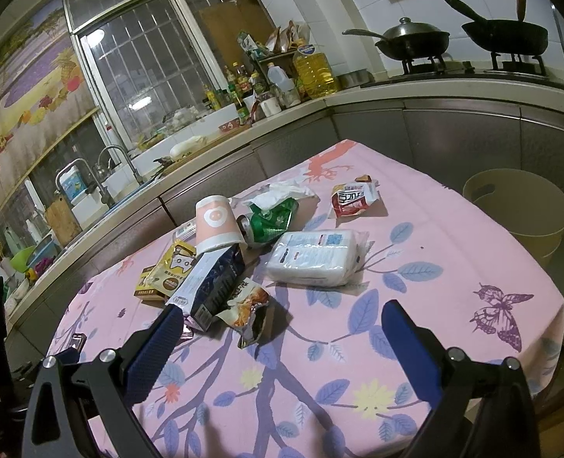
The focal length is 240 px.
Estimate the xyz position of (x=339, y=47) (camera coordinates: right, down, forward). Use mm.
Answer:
(328, -1038, 1043)

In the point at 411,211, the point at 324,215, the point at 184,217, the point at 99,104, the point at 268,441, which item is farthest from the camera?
the point at 99,104

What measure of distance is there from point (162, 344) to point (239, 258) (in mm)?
242

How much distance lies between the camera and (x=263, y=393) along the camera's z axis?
18.0cm

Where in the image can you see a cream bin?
(521, 210)

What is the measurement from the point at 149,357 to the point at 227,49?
1595mm

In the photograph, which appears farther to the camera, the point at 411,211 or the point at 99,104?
the point at 99,104

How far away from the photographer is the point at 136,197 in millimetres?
714

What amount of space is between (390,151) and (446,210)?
0.568 m

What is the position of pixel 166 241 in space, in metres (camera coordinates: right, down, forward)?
(-0.308, 0.031, 0.586)

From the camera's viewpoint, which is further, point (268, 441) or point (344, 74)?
point (344, 74)

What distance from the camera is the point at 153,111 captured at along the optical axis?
115.5cm

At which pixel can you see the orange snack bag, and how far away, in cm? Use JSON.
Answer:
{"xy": [248, 303], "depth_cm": 23.9}

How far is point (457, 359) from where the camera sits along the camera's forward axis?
0.055 m

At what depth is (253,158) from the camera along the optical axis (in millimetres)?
851

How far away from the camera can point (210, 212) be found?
1.100 feet

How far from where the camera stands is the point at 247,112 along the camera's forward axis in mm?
1192

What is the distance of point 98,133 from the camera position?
38.86 inches

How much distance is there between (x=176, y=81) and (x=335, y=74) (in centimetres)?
94.8
